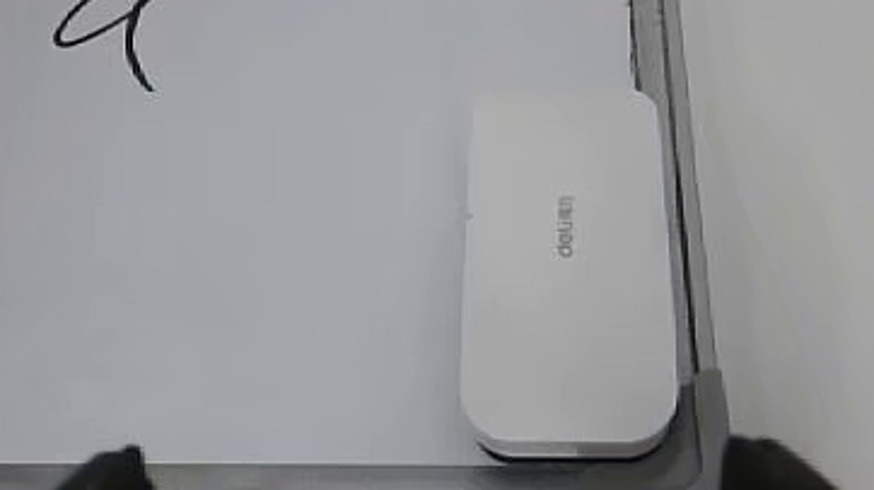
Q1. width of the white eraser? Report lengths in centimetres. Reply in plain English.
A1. Somewhere near 6.0 cm.

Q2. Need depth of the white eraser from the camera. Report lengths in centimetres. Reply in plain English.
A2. Its depth is about 34.1 cm.

